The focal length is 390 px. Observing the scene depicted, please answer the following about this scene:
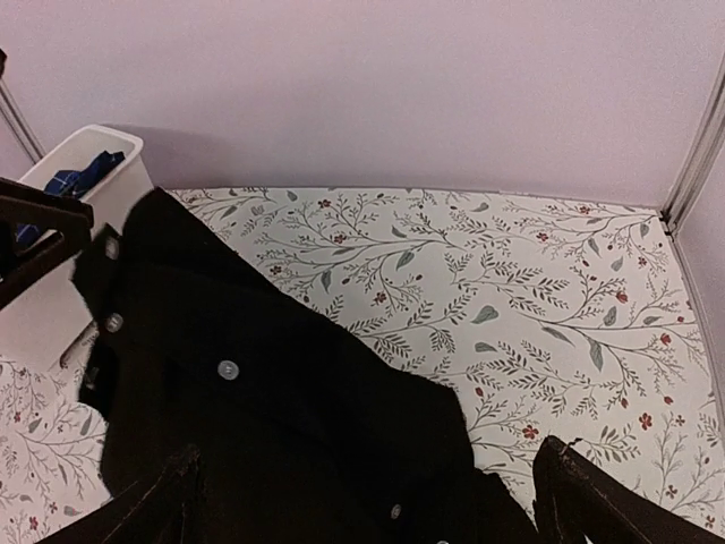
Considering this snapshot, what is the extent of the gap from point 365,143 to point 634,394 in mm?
452

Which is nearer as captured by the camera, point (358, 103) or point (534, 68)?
point (534, 68)

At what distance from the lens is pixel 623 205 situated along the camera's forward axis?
470 millimetres

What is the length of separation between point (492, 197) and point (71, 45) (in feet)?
2.272

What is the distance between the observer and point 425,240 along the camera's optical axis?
18.52 inches

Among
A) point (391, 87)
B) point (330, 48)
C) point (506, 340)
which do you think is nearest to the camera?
point (506, 340)

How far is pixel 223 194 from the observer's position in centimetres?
58.7

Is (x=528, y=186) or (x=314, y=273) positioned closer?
(x=314, y=273)

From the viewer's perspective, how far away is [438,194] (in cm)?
52.2

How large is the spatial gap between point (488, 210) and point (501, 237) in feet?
0.164

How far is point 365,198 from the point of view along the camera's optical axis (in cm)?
53.3

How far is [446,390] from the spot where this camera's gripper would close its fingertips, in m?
0.269

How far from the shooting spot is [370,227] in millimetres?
498

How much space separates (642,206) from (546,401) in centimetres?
36.0

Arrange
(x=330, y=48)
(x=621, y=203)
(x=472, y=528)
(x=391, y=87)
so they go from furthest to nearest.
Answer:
(x=621, y=203)
(x=391, y=87)
(x=330, y=48)
(x=472, y=528)

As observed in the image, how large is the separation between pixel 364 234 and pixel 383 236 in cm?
2.5

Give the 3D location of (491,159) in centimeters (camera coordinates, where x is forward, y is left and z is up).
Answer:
(49.2, -17.2, 15.1)

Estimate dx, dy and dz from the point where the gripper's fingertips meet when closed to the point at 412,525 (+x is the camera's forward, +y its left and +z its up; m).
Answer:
(0.162, -0.037, -0.147)

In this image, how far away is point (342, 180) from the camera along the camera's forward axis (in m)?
0.567

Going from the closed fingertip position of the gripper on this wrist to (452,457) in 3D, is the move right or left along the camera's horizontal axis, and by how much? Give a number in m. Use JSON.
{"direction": "right", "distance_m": 0.074}

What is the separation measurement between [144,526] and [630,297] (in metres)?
0.482

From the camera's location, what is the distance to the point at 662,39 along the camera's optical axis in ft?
0.972

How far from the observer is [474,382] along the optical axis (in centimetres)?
35.1

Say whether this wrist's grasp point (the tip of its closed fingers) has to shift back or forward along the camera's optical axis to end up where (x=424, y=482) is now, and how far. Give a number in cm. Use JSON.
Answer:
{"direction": "forward", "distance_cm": 18.6}

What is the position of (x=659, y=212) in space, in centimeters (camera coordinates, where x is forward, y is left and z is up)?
(47.2, -45.7, 8.9)

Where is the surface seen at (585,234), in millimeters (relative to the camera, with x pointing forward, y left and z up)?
(446, -287, 47)

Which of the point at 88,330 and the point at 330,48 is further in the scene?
the point at 88,330
